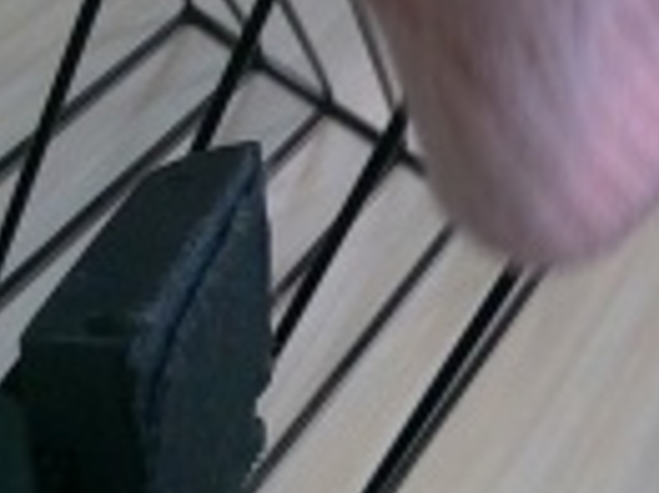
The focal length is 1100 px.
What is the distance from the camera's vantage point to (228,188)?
9.3 cm

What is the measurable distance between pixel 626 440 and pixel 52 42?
238 millimetres

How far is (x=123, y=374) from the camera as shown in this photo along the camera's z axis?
0.234 ft

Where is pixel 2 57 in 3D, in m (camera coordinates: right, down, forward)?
(-0.111, -0.066, 0.389)

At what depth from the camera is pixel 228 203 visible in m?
0.092

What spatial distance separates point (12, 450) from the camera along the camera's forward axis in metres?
0.068

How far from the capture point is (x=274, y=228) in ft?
1.205

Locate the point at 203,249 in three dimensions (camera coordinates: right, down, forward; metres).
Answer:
(-0.009, 0.000, 0.086)

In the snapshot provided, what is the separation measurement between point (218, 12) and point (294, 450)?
0.170 meters

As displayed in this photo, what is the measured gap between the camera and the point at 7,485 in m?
0.065

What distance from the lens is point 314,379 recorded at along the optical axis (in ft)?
1.123

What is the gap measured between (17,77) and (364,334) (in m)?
0.149

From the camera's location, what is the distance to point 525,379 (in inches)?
13.84

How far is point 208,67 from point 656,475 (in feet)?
0.682

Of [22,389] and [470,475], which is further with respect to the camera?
[470,475]

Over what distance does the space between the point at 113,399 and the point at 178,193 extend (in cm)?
2.5

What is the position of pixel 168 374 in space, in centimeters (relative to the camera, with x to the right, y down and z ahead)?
(-1.0, 0.8, 7.5)

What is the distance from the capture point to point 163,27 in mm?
400
